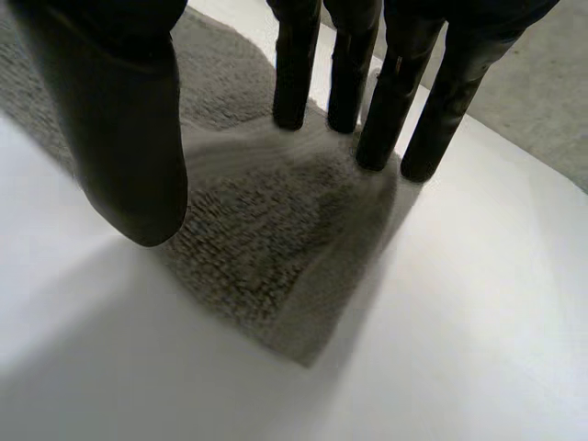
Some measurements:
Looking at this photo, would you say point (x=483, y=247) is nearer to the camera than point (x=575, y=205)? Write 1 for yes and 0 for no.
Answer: 1
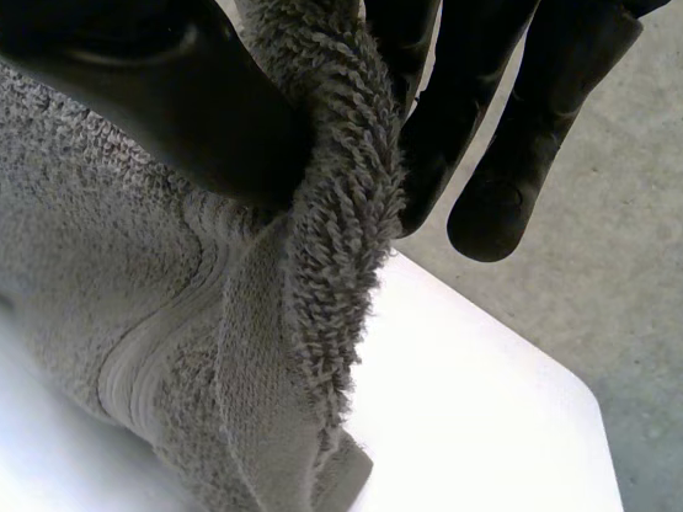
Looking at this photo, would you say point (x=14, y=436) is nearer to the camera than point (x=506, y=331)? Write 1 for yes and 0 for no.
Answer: 1
